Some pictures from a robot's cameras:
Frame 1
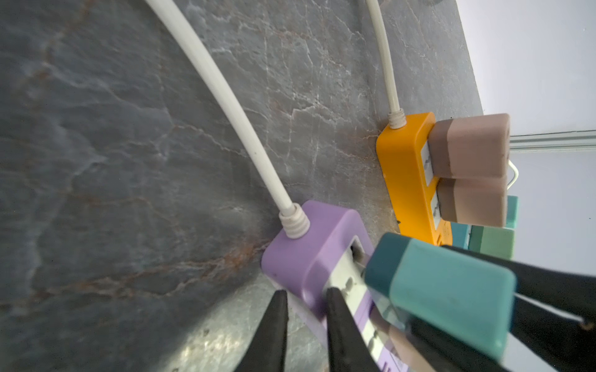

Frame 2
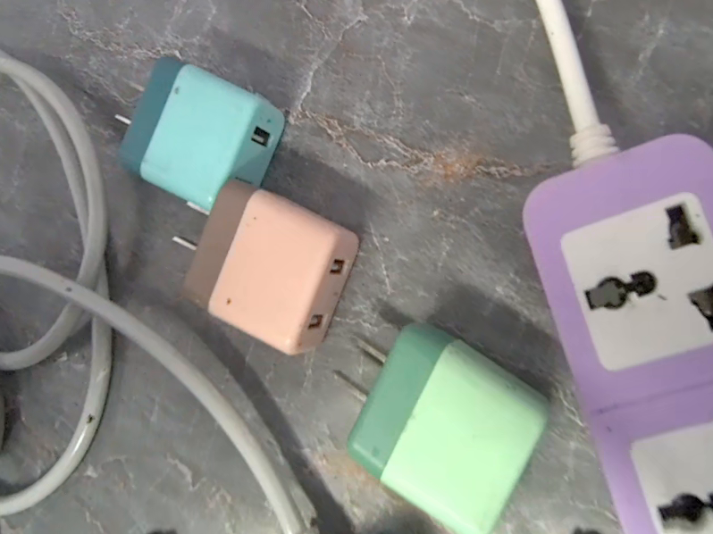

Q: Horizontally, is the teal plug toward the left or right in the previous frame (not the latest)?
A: Right
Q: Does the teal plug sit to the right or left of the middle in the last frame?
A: Left
